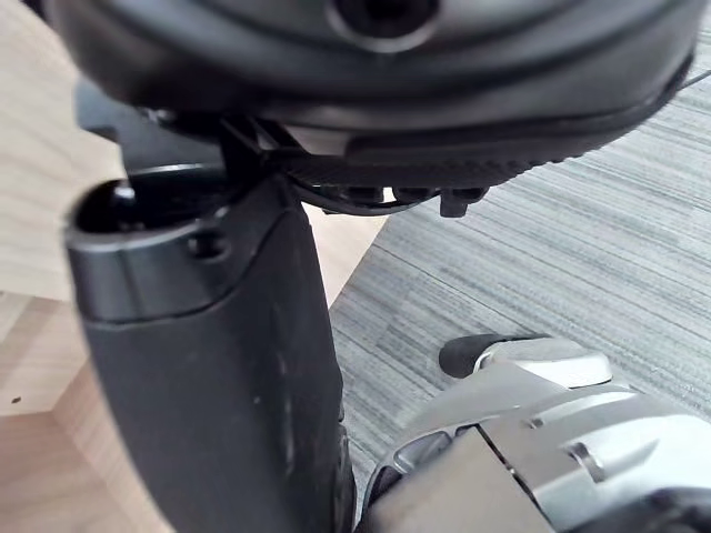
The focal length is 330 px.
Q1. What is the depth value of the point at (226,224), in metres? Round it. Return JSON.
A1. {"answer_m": 0.05}

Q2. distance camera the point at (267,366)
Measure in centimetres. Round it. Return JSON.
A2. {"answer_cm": 6}

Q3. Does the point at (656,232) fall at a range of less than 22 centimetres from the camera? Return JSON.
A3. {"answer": false}

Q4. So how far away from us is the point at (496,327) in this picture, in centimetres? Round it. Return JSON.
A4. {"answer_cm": 56}

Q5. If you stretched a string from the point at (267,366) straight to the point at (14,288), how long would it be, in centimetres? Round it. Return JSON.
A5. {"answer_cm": 27}

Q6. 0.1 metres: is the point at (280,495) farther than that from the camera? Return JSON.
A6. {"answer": false}

